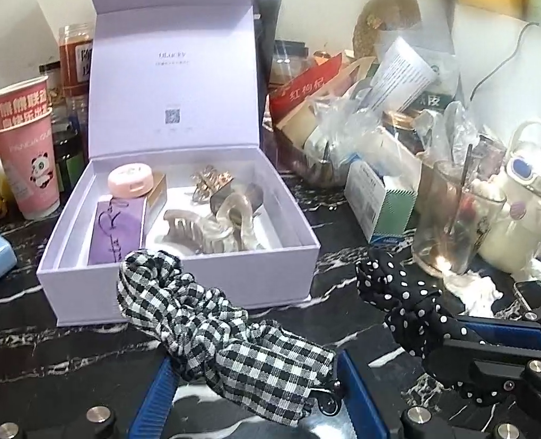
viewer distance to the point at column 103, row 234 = 265mm
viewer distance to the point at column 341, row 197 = 456mm
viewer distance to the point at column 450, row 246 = 306mm
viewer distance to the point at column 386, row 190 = 329mm
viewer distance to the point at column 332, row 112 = 391mm
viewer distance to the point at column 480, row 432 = 61mm
